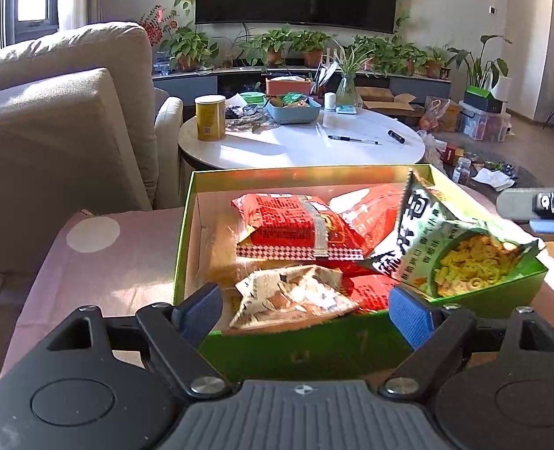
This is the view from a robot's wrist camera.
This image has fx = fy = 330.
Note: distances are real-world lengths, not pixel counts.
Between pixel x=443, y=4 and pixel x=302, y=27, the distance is one hundred thirty-nine centimetres.
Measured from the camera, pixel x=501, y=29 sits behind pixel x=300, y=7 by thirty-three centimetres.
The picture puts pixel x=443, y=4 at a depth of two hundred twenty-three centimetres.
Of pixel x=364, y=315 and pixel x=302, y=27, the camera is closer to pixel x=364, y=315.
